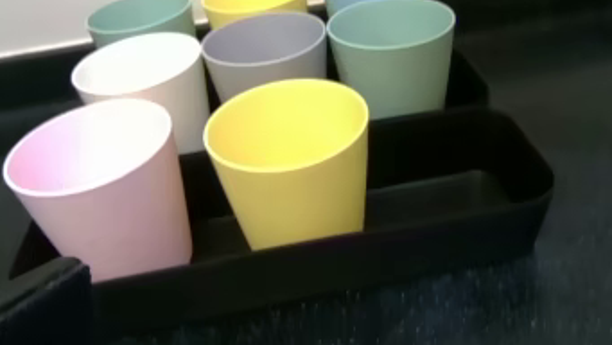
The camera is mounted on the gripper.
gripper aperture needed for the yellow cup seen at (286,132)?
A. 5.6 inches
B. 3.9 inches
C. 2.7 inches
C
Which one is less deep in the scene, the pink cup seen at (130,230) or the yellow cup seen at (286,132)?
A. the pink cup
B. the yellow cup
A
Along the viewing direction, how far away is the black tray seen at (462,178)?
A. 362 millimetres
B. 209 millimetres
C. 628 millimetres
A
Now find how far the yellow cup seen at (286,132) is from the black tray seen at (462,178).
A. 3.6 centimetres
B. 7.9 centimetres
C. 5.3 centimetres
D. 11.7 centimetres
D
